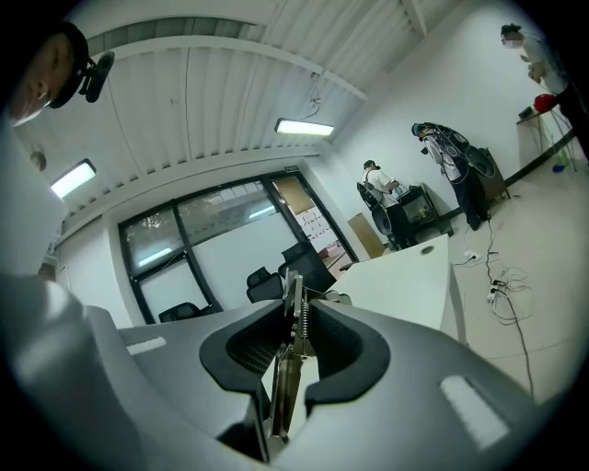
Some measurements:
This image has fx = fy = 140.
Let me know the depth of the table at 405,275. The camera is 0.42 metres from the table at 405,275.
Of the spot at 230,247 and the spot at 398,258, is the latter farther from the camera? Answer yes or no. no
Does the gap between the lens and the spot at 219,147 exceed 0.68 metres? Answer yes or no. yes
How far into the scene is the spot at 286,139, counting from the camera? 2.32 metres from the camera.
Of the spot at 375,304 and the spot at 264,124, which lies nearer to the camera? Looks like the spot at 375,304.
